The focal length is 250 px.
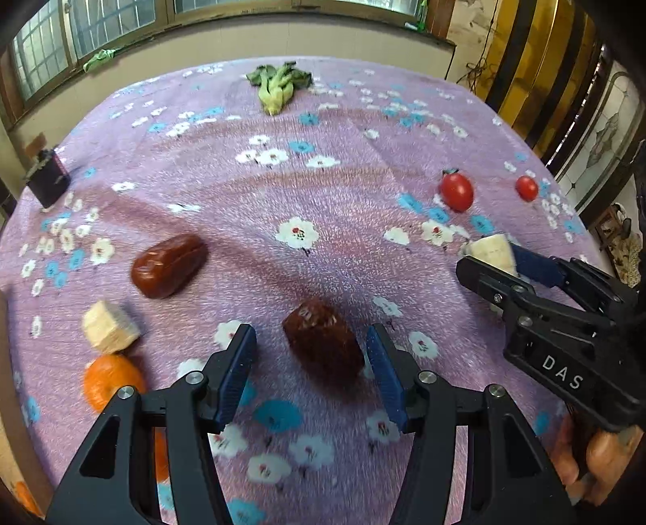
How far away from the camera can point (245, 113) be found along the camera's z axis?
24.7 centimetres

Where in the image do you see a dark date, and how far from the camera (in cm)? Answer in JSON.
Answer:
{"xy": [323, 347], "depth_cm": 10.8}

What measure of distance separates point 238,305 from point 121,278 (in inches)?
3.61

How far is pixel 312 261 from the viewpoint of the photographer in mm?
148

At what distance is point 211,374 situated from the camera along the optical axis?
0.262 feet

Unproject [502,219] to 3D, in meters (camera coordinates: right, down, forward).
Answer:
(0.186, -0.044, 0.188)

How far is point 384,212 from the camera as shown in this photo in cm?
17.2

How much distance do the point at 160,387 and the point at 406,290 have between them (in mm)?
154

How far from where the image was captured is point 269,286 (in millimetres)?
140

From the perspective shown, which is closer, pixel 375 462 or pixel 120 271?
pixel 375 462

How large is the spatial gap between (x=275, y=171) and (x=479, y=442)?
20.7 centimetres

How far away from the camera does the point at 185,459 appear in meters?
0.042

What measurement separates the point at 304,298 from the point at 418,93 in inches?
16.94

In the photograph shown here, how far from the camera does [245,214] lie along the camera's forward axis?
0.164m

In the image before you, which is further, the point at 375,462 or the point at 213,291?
the point at 213,291

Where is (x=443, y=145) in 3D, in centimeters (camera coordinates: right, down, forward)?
(15.8, -14.2, 24.2)

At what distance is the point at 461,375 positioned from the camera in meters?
0.114

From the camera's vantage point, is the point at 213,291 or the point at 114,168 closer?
the point at 213,291

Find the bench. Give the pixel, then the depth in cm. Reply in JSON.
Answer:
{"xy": [344, 250], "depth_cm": 15.4}
